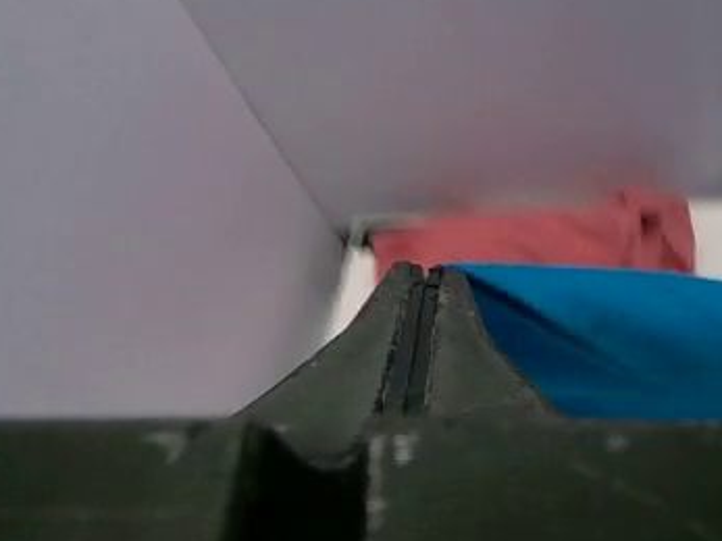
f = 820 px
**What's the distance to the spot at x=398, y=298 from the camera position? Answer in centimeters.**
around 12.4 centimeters

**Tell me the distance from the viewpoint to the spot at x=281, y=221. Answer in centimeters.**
around 76.8 centimeters

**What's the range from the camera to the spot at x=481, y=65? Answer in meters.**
around 0.636 meters

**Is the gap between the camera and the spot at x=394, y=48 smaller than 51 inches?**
yes

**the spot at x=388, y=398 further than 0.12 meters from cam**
no

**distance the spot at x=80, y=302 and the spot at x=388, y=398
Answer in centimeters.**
around 48.9 centimeters

